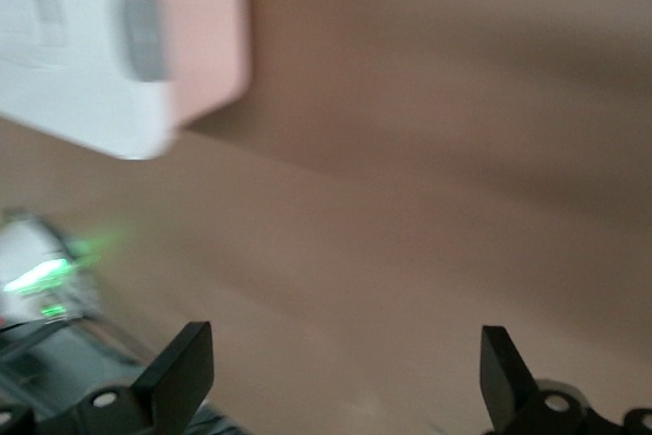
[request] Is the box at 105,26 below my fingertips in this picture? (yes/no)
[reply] no
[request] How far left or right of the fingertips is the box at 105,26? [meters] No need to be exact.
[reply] left 0.21 meters
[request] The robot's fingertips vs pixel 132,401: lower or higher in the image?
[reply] higher
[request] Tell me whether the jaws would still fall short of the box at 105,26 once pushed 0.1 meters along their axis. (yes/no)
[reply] yes
